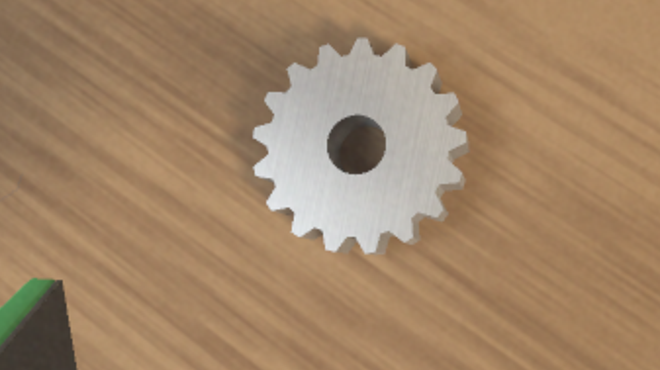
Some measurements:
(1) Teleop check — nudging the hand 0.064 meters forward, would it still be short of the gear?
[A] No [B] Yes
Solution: [B] Yes
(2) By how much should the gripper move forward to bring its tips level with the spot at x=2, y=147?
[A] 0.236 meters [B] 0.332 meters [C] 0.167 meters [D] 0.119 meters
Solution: [D] 0.119 meters
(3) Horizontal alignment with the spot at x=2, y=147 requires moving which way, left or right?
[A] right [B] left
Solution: [B] left
